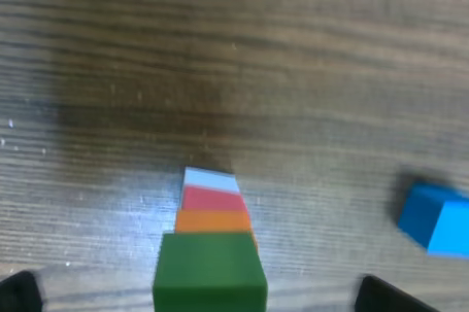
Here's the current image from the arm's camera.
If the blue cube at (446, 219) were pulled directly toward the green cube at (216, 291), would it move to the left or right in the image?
left
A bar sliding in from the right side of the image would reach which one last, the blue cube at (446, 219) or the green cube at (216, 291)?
the green cube
